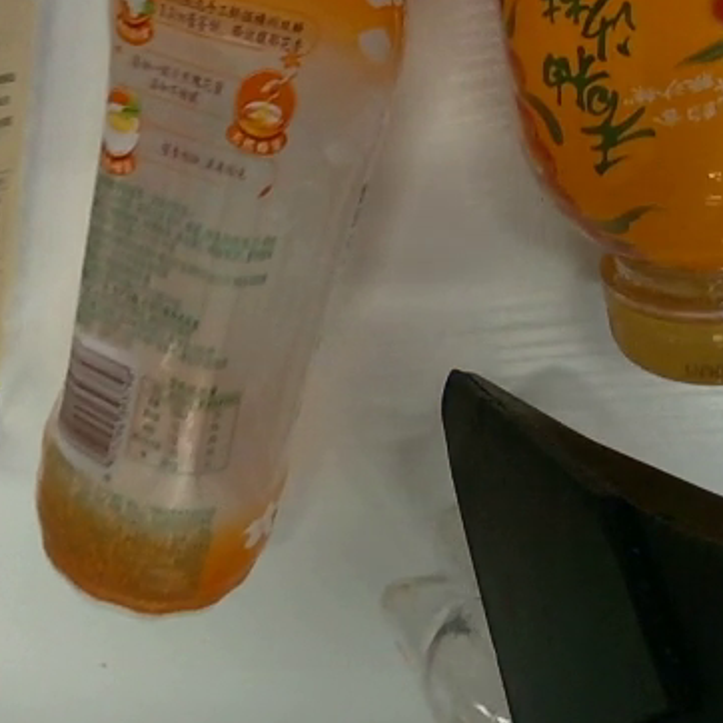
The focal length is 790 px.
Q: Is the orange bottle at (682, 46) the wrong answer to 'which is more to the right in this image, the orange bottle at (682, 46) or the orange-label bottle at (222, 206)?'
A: no
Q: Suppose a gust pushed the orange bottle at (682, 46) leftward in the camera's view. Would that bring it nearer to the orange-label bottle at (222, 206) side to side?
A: yes
